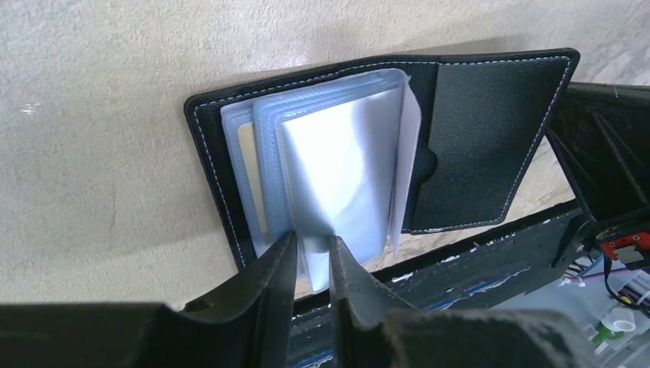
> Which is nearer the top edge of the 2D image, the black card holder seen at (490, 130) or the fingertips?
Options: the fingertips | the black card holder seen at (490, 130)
the black card holder seen at (490, 130)
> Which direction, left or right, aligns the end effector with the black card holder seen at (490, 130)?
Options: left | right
right
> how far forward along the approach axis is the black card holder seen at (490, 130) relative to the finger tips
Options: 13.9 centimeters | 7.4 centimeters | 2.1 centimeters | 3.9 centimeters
3.9 centimeters
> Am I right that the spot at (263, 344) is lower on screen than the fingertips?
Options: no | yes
yes
